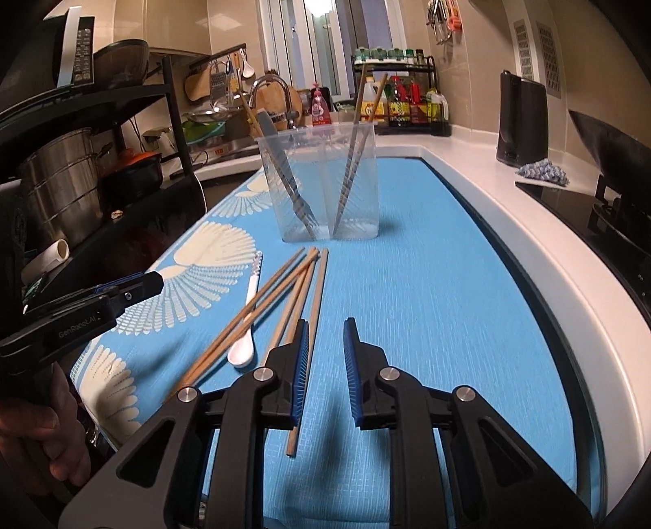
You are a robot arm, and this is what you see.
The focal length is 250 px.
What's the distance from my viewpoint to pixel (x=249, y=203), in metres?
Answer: The camera is 0.505m from pixel (x=249, y=203).
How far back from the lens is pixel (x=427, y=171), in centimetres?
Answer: Roughly 57.5cm from the viewpoint.
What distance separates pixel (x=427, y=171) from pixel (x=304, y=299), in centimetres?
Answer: It comes to 51.7cm.
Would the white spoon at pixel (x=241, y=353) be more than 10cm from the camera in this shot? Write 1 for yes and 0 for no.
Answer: 1
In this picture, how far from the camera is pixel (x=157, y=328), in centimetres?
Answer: It's roughly 23.1cm from the lens.
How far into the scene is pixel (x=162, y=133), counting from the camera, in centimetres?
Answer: Around 88.7cm.
